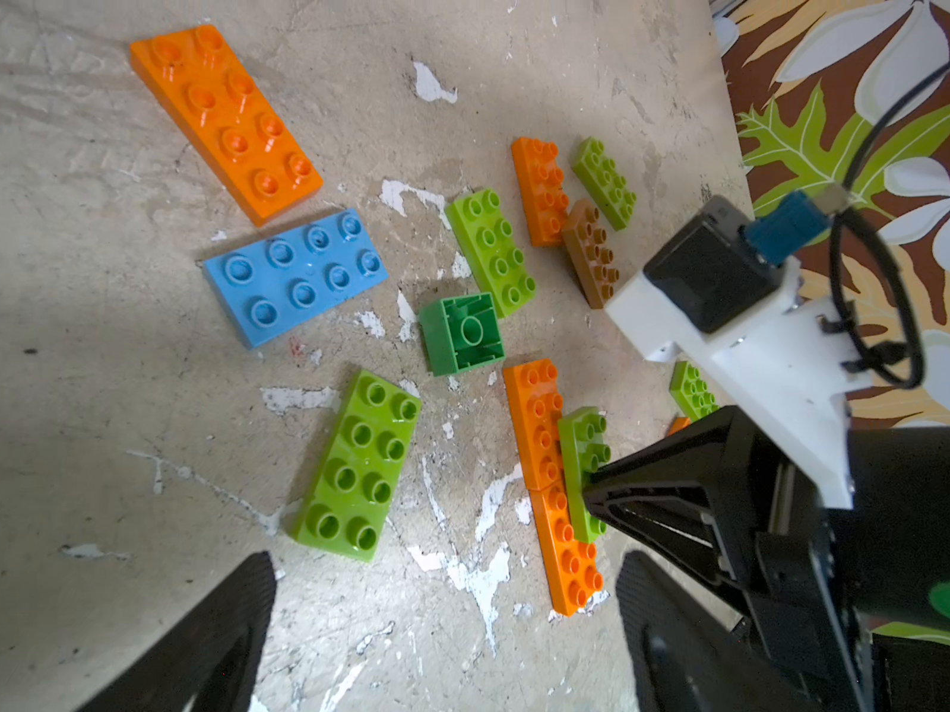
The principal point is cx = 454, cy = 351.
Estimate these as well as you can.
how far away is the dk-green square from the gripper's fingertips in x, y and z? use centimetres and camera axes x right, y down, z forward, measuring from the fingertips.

(0.6, -5.6, 8.6)

